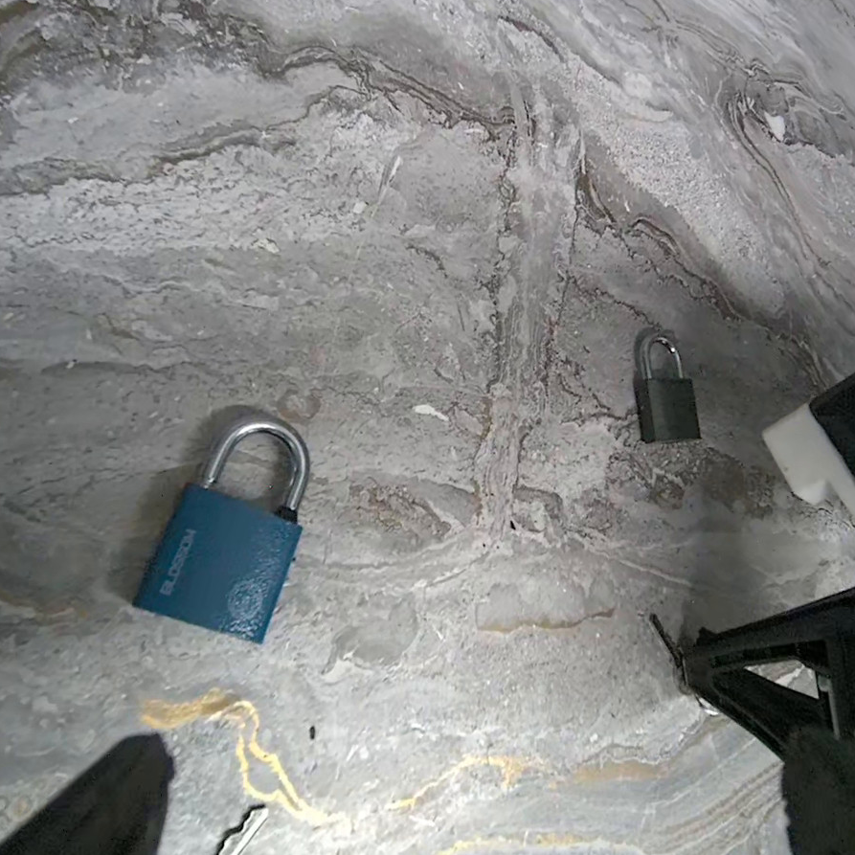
In this picture, the dark padlock @ x=664, y=394 is positioned, with respect to the blue padlock @ x=218, y=571, to the right.
For the silver shackle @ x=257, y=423 to get to the dark padlock @ x=664, y=394, it must be dragged across the image to the right.
For the blue padlock @ x=218, y=571 versus the silver shackle in the camera frame, the vertical direction is down.
Along the image's vertical axis, the dark padlock @ x=664, y=394 is displaced from the blue padlock @ x=218, y=571 in this direction: up.
Relative to the dark padlock @ x=664, y=394, the blue padlock @ x=218, y=571 in camera depth is closer.
